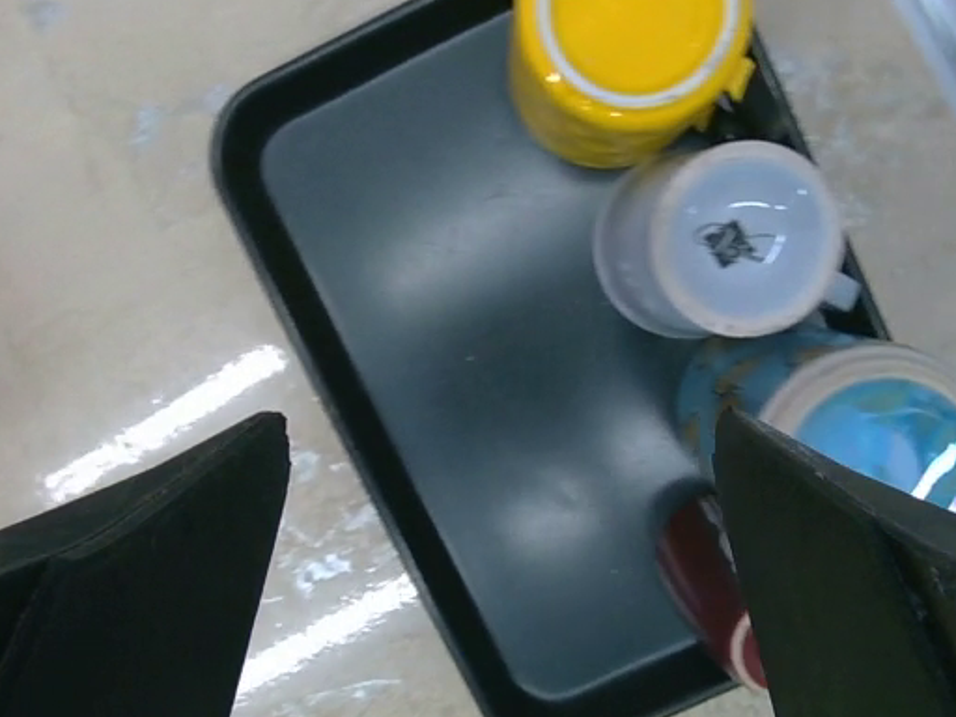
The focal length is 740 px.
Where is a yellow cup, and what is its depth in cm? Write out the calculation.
Position in the image: (632, 23)
Edge pixels: (512, 29), (751, 29)
Span in pixels = 751 − 512 = 239 px
Actual span ≈ 8.3 cm
Distance = focal length × actual span ÷ span in pixels = 740 × 8.3 ÷ 239 = 25.7 cm
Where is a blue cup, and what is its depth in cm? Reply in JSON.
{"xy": [865, 432], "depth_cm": 23.4}
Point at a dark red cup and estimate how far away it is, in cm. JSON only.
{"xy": [706, 583], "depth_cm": 30.0}
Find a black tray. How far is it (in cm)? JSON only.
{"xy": [437, 351], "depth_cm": 35.0}
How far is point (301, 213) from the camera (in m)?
0.34
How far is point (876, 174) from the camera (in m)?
0.34
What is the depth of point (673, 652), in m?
0.36
